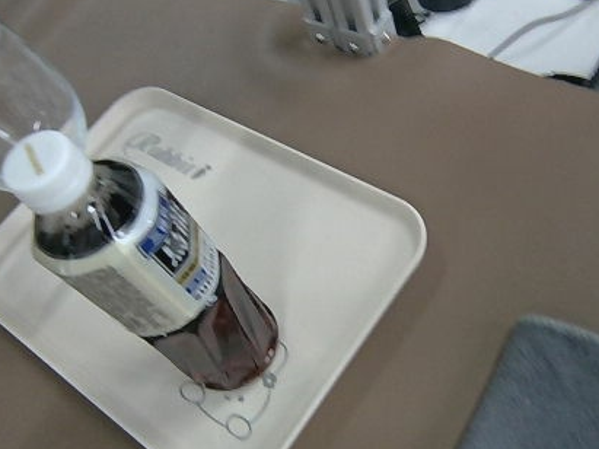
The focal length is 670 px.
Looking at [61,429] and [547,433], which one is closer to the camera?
[547,433]

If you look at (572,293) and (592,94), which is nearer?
(572,293)

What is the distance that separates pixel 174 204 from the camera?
1.003 feet

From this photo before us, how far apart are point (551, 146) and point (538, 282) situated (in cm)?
10.2

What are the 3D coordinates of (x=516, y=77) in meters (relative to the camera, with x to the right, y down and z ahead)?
(0.158, -0.107, 0.487)

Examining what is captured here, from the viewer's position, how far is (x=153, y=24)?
2.107ft

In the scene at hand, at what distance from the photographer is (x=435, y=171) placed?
0.468 metres

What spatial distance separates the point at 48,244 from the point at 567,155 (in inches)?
12.92

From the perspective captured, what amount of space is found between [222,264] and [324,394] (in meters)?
0.111

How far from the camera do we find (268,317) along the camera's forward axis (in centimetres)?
42.2

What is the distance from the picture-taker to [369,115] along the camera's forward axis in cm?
51.0

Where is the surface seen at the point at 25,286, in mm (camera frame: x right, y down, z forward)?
(-208, 47, 525)

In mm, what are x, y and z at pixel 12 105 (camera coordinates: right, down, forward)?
(-147, -61, 356)

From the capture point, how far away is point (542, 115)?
1.522ft

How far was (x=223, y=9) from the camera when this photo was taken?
2.046 feet

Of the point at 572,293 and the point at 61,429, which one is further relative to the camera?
the point at 61,429

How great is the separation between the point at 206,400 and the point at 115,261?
0.176 meters

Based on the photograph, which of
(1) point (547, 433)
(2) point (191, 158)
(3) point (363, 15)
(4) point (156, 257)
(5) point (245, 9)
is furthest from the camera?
(5) point (245, 9)

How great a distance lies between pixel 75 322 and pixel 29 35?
342 mm

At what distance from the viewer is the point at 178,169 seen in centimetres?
53.9

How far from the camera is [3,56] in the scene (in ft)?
1.142

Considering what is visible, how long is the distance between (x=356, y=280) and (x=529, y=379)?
0.412 ft

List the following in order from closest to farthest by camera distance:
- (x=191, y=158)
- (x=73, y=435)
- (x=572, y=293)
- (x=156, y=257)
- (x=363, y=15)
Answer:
(x=156, y=257) < (x=572, y=293) < (x=73, y=435) < (x=363, y=15) < (x=191, y=158)
